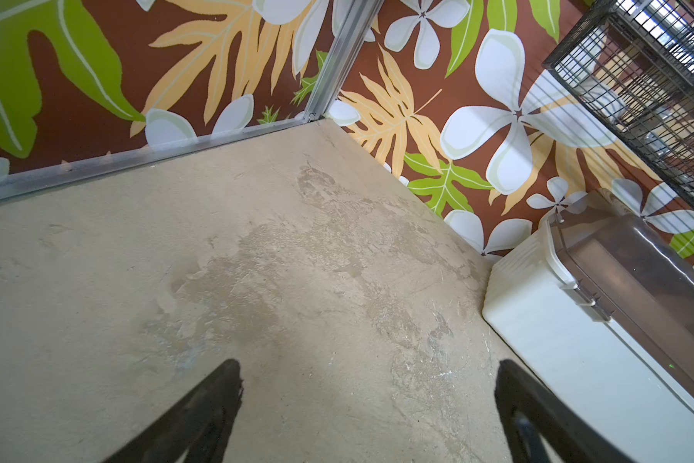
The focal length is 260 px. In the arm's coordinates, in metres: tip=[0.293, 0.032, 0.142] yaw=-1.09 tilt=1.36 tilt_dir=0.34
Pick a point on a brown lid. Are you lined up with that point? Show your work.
Brown lid: at (617, 282)
Spot straight below the gripper: (252, 453)
Offset right in the picture ≈ 0.322 m
Offset up in the picture ≈ 0.148 m
Picture right, in the arm's axes = (cos(yaw), sin(yaw)) = (cos(-1.09), sin(-1.09)) = (0.462, -0.887)
Picture up, in the arm's axes = (-sin(yaw), cos(yaw)) = (0.887, 0.462)
Move = offset right · picture right + offset up · picture up = 0.322 · (0.462, -0.887) + 0.148 · (0.887, 0.462) = (0.280, -0.217) m
New position = tip + move = (0.293, 0.032) + (0.280, -0.217) = (0.573, -0.185) m
Length of the move = √(0.280² + (-0.217)²) = 0.354 m
Lined up (within 0.02 m)? 0.354 ≥ 0.02, so no
